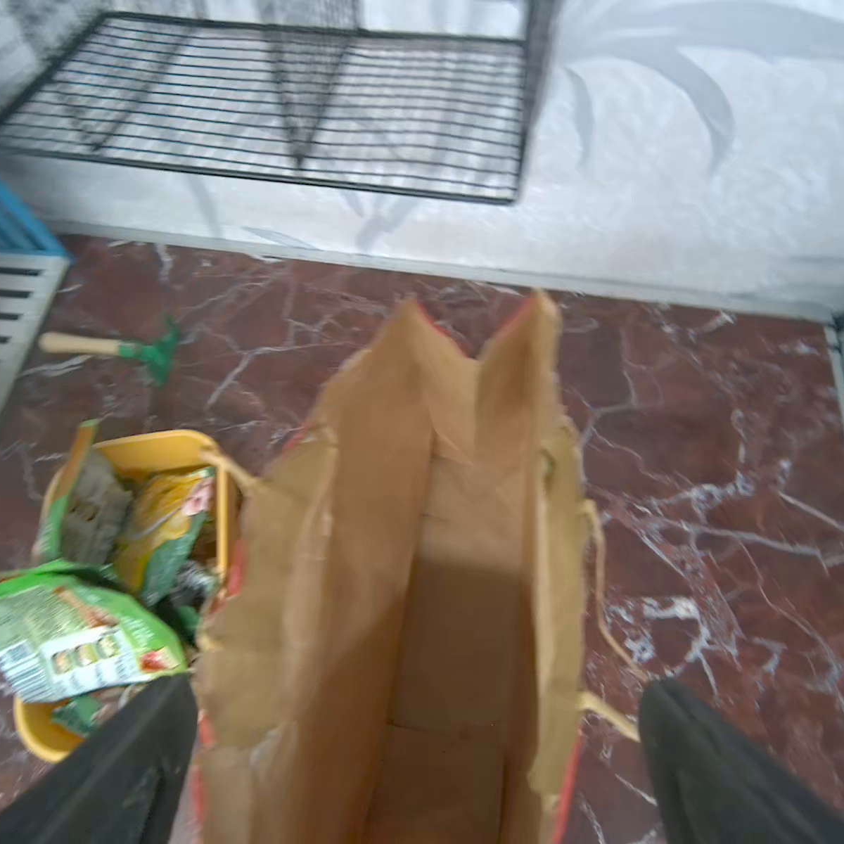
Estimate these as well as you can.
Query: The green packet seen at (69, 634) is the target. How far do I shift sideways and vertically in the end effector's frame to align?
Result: Left by 27.2 cm / down by 21.6 cm
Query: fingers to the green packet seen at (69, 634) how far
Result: Approx. 40.0 cm
